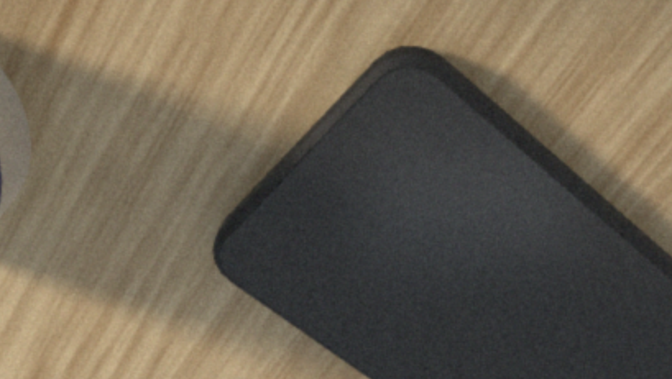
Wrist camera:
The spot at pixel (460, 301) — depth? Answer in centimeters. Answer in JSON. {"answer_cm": 20.6}
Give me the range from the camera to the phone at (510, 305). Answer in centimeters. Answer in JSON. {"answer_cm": 20.5}
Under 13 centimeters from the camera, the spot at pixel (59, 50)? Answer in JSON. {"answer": false}
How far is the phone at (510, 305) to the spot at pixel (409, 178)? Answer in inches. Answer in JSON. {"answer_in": 1.5}
